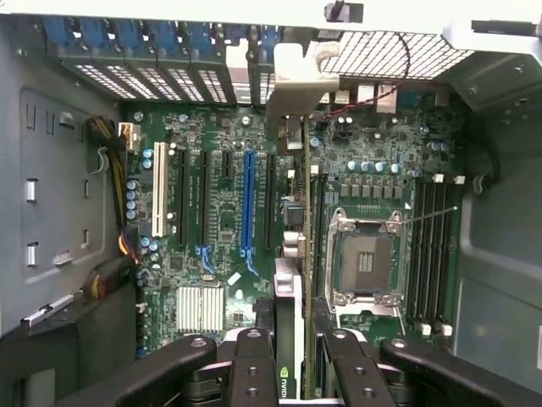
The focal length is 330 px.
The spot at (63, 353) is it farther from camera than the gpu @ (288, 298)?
yes
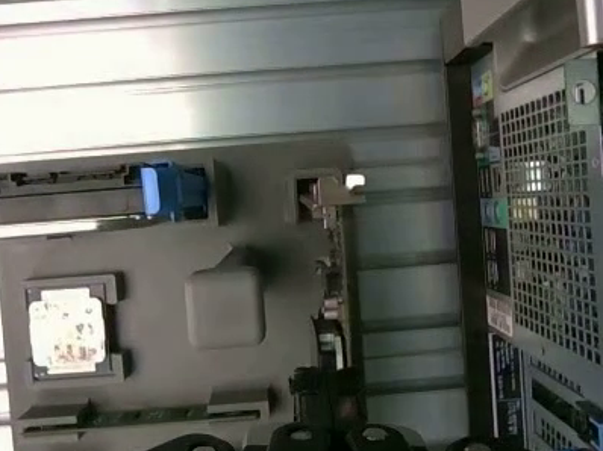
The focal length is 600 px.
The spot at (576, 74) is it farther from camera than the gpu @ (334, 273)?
no
